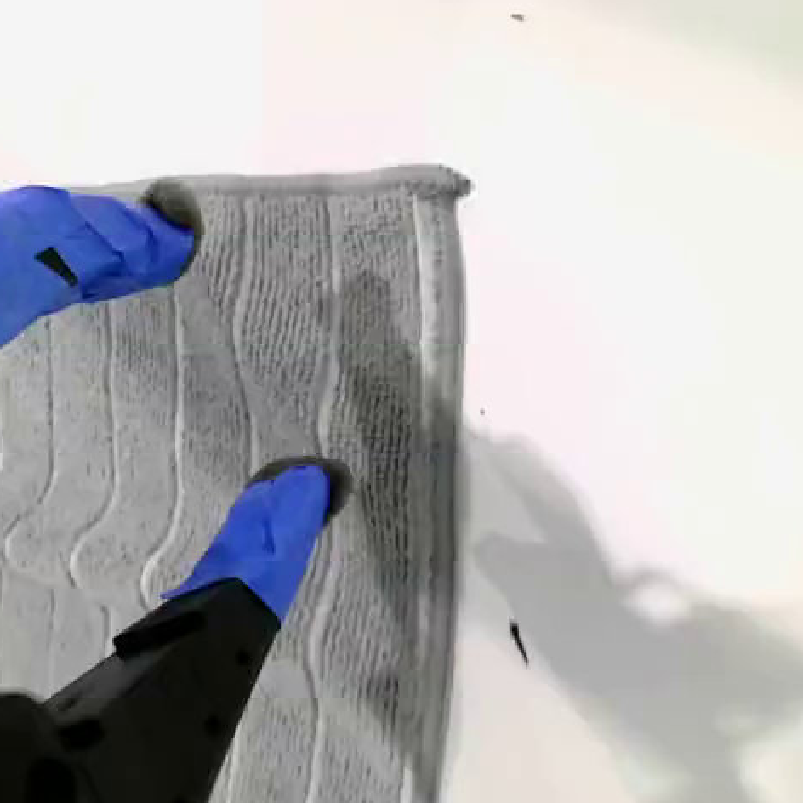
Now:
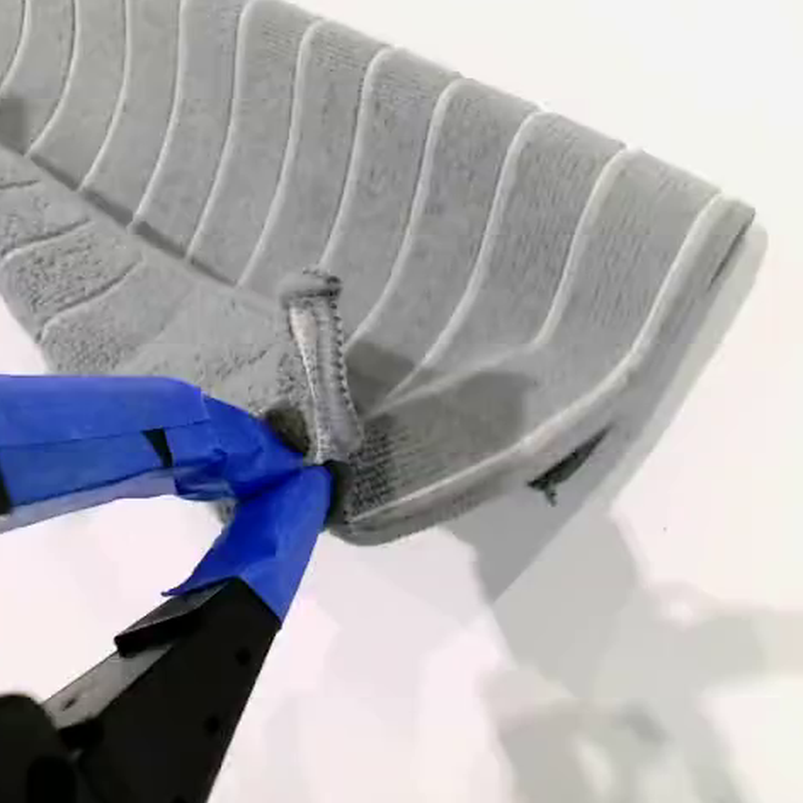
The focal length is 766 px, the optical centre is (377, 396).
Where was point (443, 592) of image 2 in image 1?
out of view
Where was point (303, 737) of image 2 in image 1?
out of view
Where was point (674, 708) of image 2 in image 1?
out of view
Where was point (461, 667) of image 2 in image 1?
out of view
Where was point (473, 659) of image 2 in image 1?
out of view
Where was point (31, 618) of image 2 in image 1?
out of view
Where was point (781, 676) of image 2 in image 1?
out of view
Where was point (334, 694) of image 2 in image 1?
out of view
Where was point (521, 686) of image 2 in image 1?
out of view
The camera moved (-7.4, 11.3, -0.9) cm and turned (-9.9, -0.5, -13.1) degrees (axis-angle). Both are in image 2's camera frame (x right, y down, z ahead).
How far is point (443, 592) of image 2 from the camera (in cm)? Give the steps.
In image 1: out of view, so can't triangulate
Estimated depth ≈ 23.3 cm
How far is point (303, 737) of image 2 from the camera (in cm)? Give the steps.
In image 1: out of view, so can't triangulate
Estimated depth ≈ 26.1 cm
